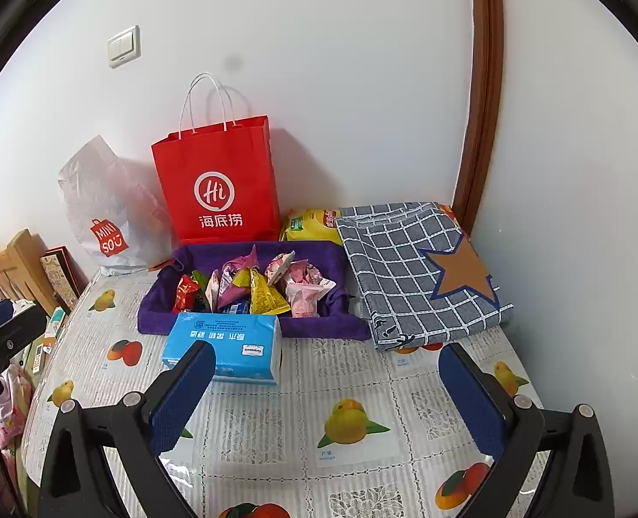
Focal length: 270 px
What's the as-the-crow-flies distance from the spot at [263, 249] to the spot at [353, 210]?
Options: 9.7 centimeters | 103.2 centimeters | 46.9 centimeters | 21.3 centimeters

21.3 centimeters

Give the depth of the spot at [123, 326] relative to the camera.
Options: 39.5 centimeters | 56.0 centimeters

39.5 centimeters

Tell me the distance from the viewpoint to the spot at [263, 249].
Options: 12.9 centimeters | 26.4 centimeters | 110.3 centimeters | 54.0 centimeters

54.0 centimeters

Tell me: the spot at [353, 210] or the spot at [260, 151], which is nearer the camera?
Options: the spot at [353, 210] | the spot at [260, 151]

the spot at [260, 151]

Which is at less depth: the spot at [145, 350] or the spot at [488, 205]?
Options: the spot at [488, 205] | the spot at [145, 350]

the spot at [145, 350]

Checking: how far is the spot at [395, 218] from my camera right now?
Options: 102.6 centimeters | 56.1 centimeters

56.1 centimeters

